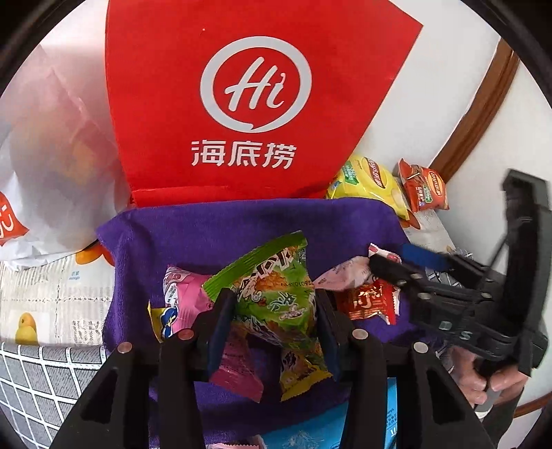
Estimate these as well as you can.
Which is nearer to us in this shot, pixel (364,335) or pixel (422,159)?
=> Pixel (364,335)
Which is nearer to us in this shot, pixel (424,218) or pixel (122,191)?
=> Pixel (122,191)
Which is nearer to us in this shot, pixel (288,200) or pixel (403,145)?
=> Pixel (288,200)
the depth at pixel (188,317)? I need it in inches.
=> 4.6 inches
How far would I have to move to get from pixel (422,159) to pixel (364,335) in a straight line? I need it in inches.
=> 22.6 inches
